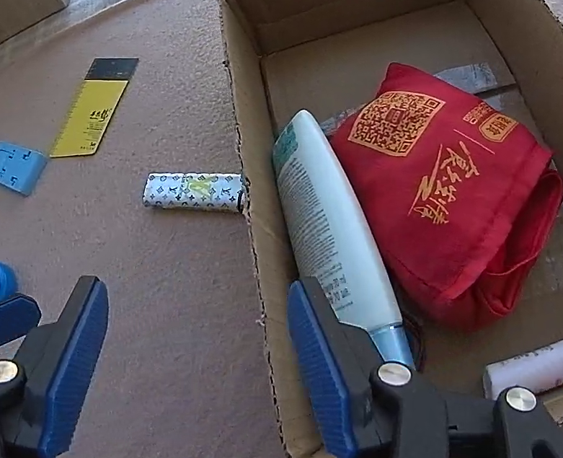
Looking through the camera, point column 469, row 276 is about 163 millimeters away.
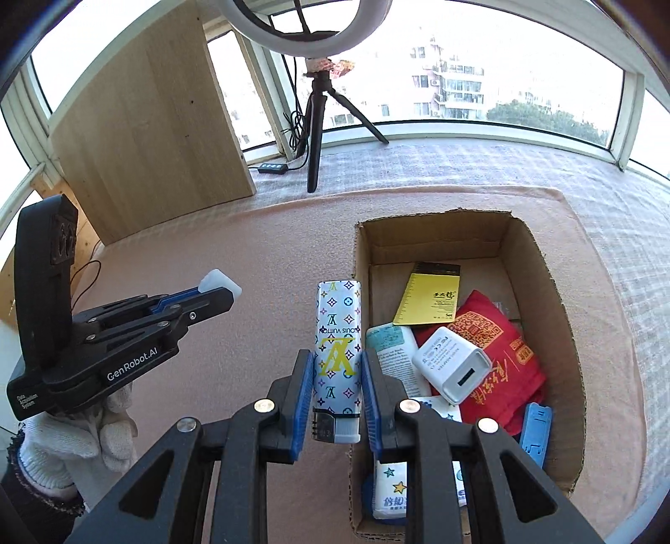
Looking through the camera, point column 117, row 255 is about 471 millimeters away.
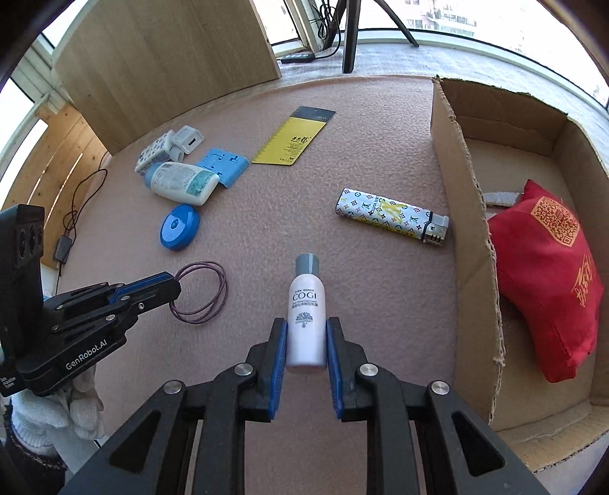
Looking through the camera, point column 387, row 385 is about 69 millimeters away.
